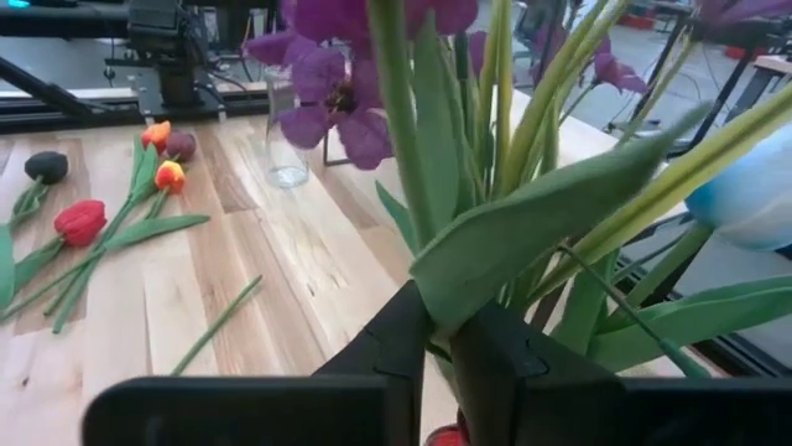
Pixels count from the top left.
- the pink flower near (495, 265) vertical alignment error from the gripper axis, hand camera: 0.8 inches up
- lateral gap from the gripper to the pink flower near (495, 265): 0.4 inches right
